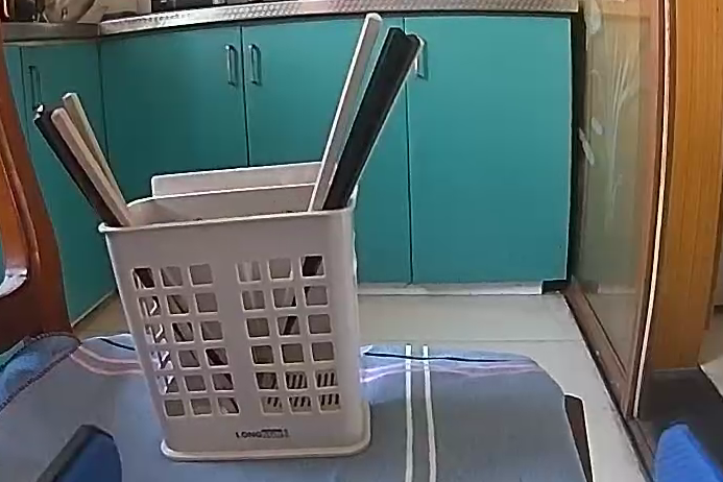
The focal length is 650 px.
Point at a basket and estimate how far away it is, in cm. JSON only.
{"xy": [237, 286], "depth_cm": 34.4}
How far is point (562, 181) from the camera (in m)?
1.617
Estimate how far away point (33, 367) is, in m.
0.427
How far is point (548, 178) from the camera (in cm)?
162.1
